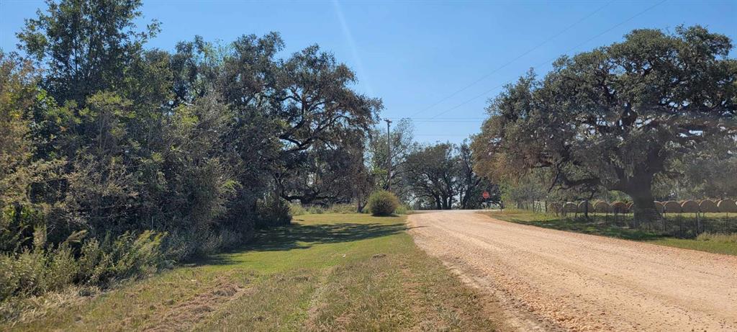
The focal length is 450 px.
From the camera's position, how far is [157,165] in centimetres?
1538

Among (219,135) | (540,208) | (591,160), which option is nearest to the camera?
(219,135)

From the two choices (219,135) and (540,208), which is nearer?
(219,135)

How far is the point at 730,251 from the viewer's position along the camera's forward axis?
1317cm

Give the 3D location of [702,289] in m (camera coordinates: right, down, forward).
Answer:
(5.81, 2.14, 7.81)

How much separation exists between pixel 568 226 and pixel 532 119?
628cm

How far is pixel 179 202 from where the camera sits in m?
16.4

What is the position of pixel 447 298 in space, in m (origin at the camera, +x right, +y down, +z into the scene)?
(1.36, 2.28, 7.73)

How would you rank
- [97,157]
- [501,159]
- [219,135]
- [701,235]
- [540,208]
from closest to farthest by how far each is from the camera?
[97,157] → [701,235] → [219,135] → [501,159] → [540,208]

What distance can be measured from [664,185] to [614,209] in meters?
12.1

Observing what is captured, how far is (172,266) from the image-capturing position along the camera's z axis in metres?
13.1

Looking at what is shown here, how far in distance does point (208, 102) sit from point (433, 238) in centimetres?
1169

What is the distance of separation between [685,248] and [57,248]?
17957mm

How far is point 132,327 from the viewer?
7.16 m

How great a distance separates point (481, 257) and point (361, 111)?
779 inches

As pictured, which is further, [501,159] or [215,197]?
[501,159]

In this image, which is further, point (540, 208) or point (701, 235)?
point (540, 208)

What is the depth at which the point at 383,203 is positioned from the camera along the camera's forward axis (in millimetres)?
42250

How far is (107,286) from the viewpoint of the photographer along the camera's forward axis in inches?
396

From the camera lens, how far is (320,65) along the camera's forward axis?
3033cm

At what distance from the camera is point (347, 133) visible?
3200 cm

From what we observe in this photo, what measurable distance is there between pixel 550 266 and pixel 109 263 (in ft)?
34.8

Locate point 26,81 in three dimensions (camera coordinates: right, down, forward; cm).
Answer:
(-775, -191, 1020)
